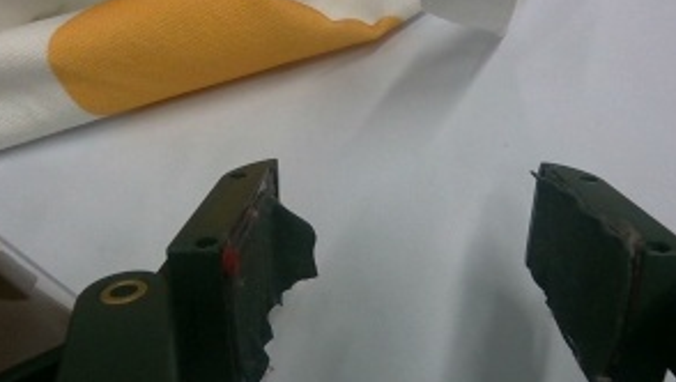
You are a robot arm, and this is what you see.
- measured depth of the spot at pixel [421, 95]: 15.0 centimeters.
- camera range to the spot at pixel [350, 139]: 14.3 centimeters.
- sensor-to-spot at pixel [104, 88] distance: 13.7 centimeters.
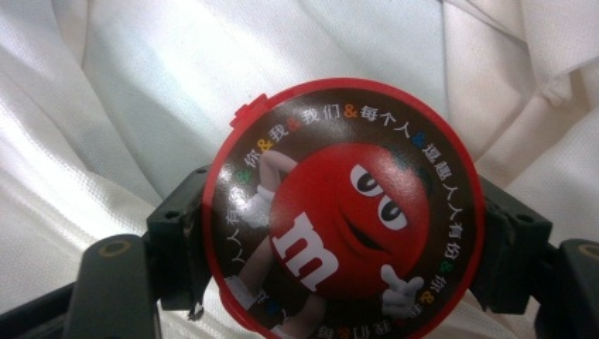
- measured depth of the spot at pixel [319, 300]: 6.3 centimeters.
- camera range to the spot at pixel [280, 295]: 6.3 centimeters.
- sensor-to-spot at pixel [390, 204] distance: 6.2 centimeters.
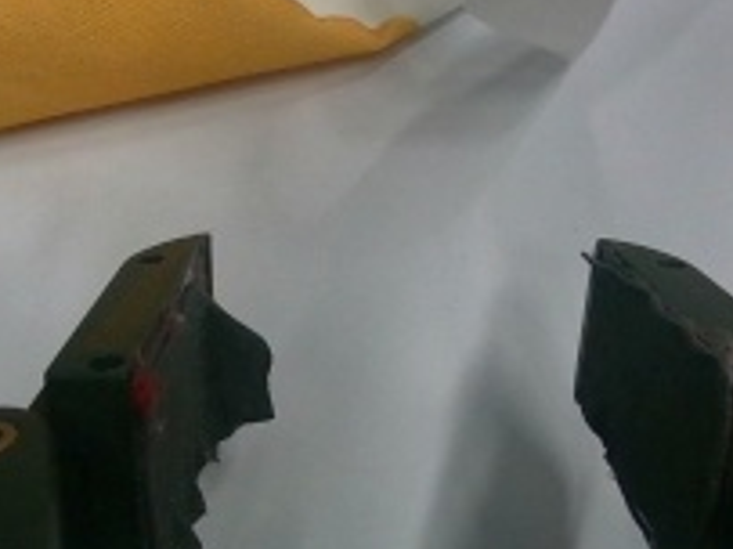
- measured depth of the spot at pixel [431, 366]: 12.6 centimeters.
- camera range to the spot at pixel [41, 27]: 12.6 centimeters.
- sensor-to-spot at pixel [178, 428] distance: 7.7 centimeters.
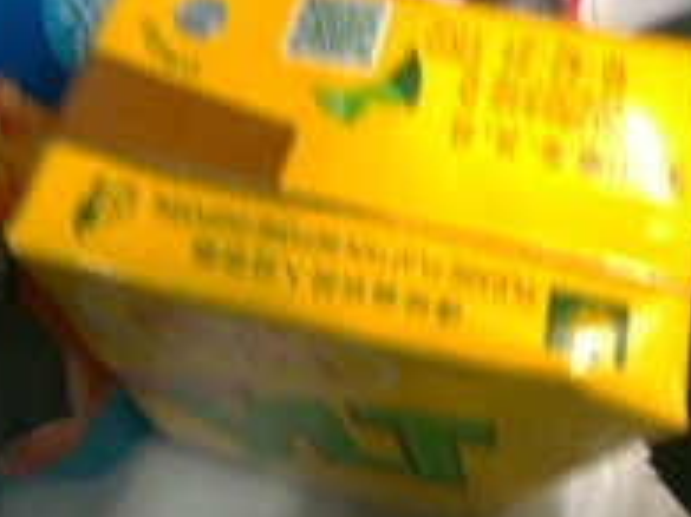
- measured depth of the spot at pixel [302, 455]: 12.0 centimeters.
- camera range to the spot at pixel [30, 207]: 6.6 centimeters.
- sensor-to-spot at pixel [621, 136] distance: 7.8 centimeters.
